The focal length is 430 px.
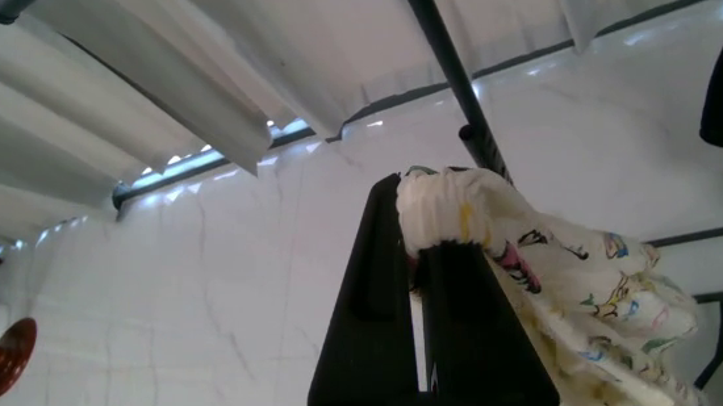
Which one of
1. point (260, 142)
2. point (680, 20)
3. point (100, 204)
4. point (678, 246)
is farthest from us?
point (100, 204)

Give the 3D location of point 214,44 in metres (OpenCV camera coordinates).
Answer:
(-0.473, -0.515, 1.374)

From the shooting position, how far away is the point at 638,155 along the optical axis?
3.677 ft

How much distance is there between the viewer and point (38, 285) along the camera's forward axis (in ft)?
7.736

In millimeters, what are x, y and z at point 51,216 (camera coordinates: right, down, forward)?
(-1761, 75, 2428)

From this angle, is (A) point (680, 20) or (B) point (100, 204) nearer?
(A) point (680, 20)

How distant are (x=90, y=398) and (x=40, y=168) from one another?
1.045m

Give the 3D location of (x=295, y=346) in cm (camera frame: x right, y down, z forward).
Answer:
(-21.7, 47.4, 140.8)

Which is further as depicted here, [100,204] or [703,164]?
[100,204]

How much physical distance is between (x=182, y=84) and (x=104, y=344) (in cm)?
122.6

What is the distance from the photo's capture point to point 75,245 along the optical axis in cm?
234.5

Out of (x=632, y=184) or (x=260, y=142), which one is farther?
(x=260, y=142)

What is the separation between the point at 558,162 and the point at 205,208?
146.8 centimetres

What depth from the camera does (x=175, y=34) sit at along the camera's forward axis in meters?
1.367

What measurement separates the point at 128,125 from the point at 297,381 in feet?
4.348

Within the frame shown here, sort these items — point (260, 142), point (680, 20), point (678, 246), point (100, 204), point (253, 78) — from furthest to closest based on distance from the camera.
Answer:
point (100, 204)
point (260, 142)
point (253, 78)
point (680, 20)
point (678, 246)

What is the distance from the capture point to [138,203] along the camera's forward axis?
220.8 centimetres

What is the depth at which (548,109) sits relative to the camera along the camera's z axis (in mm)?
1308

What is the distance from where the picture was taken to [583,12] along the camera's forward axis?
4.005 ft

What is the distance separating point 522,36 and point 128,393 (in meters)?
1.965

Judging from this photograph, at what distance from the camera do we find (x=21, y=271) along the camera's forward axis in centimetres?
252.2

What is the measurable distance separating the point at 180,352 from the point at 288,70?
1138mm

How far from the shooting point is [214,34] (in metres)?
1.249
